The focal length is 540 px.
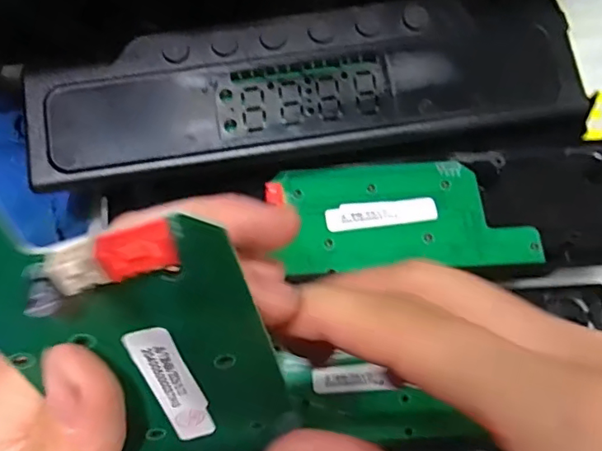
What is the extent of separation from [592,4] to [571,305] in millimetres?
185

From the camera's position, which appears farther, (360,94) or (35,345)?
(360,94)

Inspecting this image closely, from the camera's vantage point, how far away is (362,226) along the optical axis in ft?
0.801

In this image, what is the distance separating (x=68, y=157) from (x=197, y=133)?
0.182ft

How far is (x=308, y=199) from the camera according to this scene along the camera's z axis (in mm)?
248

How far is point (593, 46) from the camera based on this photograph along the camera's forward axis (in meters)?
0.320

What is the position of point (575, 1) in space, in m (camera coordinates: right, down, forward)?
(0.159, -0.130, 0.330)

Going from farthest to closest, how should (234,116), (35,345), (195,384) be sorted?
1. (234,116)
2. (195,384)
3. (35,345)

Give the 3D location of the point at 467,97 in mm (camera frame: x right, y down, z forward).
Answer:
(72, -56, 245)

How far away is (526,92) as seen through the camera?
246mm

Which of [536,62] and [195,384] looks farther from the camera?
[536,62]

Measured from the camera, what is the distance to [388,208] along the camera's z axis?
247mm

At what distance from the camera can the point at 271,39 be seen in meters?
0.246

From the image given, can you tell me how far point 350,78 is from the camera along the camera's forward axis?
0.797ft

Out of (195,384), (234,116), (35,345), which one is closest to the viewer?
(35,345)

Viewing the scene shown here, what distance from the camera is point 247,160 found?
0.774 feet

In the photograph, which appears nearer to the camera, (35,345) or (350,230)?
(35,345)

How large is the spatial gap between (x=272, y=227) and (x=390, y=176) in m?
0.115

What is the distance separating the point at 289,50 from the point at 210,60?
0.036m

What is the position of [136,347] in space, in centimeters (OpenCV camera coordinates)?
(-3.7, 2.8, 11.9)

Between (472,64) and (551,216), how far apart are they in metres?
0.079

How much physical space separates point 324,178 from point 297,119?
3.2 cm

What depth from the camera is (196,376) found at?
0.434ft
